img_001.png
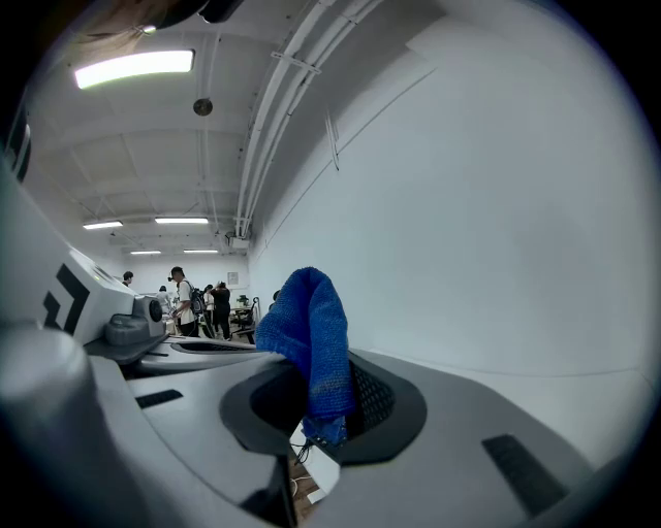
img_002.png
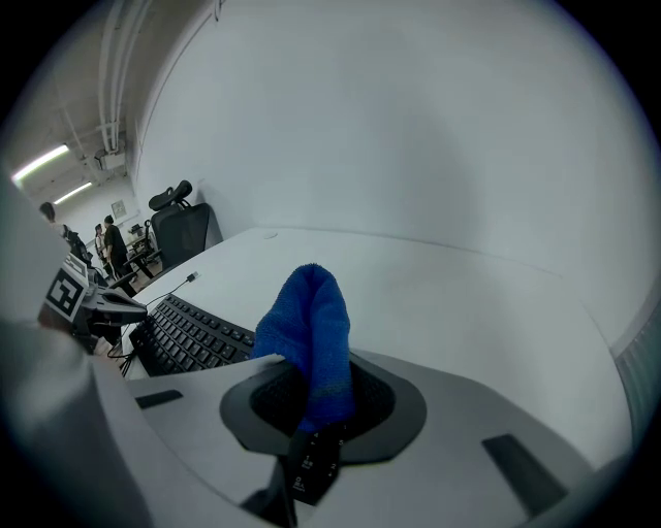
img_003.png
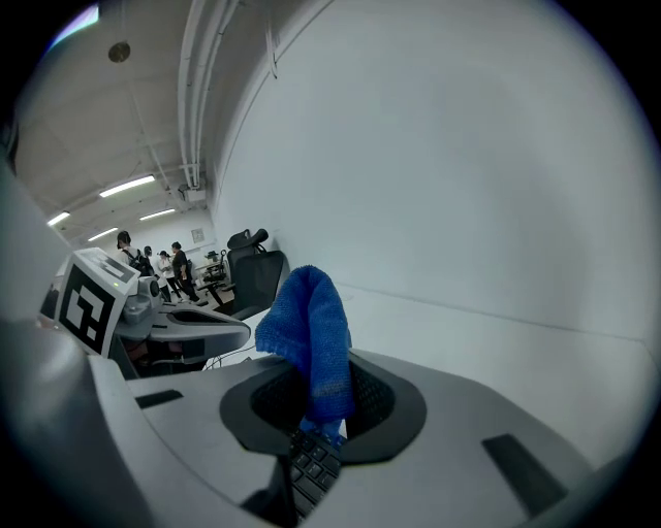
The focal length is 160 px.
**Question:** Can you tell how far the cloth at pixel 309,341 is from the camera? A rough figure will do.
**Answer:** 9 cm

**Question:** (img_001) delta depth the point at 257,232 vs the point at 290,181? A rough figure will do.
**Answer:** 157 cm

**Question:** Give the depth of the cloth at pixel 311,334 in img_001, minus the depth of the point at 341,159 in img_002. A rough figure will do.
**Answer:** -27 cm

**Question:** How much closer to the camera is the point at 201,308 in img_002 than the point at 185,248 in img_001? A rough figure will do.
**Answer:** 348 cm

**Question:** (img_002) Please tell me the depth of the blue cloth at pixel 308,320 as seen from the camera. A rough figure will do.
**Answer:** 10 cm

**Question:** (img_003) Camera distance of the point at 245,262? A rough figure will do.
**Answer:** 111 cm

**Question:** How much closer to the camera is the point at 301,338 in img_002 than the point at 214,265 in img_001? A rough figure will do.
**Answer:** 416 cm

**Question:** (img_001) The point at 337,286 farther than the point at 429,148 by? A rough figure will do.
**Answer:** 57 cm

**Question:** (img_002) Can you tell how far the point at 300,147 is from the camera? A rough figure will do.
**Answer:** 40 cm

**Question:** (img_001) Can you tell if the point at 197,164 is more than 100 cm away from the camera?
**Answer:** Yes

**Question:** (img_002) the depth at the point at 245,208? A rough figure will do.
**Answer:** 64 cm

